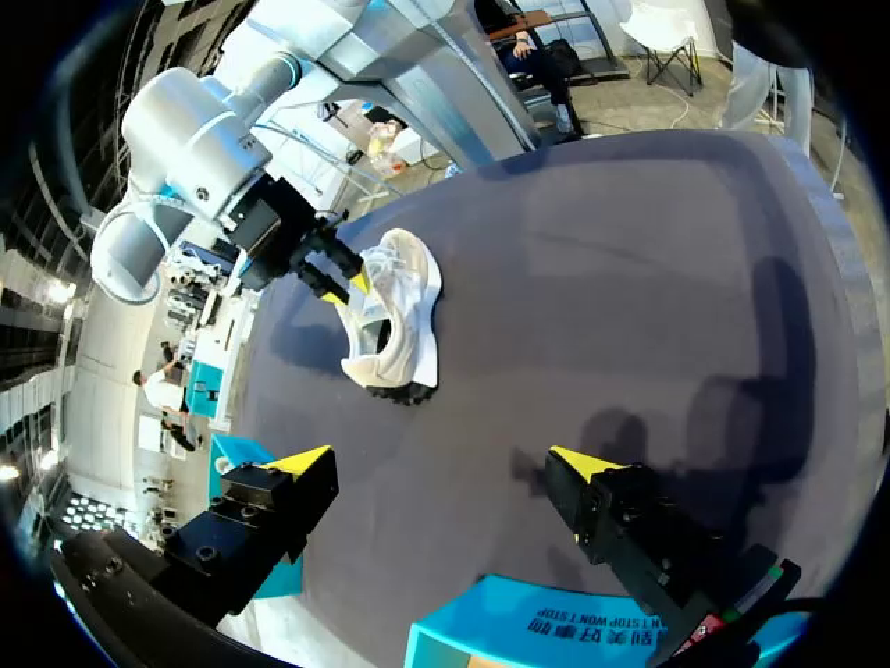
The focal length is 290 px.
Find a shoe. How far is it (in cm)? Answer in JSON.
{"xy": [412, 358], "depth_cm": 37.5}
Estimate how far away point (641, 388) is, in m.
0.247
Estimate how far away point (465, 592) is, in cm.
26.8
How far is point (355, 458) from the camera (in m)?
0.444
